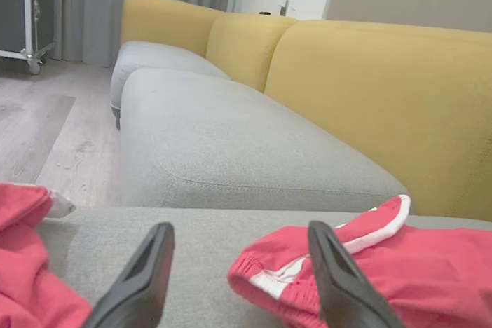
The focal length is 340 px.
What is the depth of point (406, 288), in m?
0.197
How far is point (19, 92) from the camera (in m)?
1.829
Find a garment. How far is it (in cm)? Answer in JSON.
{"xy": [451, 303], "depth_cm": 19.5}
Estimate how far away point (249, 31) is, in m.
1.725
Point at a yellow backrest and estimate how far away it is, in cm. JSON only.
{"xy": [464, 105], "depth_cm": 67.3}
